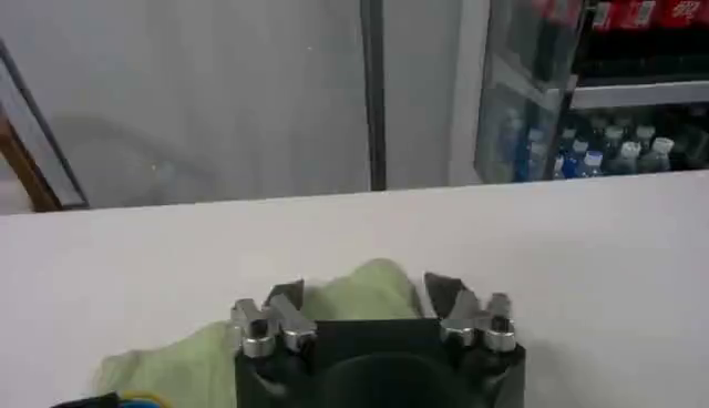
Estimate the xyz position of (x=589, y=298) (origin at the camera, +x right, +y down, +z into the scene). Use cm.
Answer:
(13.2, 5.0, 20.8)

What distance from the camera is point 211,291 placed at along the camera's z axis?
0.23 meters

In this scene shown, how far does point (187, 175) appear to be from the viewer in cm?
147.9

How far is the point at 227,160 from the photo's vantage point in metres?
1.44

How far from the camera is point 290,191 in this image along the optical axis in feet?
5.03

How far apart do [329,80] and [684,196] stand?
114.5 cm

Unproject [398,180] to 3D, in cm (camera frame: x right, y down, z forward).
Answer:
(16.2, -12.6, 151.2)

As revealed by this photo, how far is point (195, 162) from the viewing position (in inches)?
56.95

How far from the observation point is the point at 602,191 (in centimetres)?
29.4

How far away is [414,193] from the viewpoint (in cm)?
30.3

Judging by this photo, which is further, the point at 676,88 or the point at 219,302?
the point at 676,88

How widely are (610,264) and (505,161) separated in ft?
2.31

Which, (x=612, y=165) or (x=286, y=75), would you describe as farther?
(x=286, y=75)

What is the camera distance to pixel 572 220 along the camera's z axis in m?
0.27

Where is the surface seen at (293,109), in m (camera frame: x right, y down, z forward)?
(-0.239, -0.369, 1.332)

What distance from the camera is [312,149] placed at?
142.5cm

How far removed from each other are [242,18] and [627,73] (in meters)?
1.06

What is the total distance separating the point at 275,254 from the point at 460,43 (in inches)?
45.33

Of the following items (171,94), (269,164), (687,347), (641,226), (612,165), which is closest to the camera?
(687,347)

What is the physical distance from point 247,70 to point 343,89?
33.5 cm

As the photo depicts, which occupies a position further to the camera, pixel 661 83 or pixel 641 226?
pixel 661 83

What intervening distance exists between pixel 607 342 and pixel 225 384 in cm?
19.3

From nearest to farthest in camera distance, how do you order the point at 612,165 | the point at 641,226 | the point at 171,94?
the point at 641,226 < the point at 612,165 < the point at 171,94
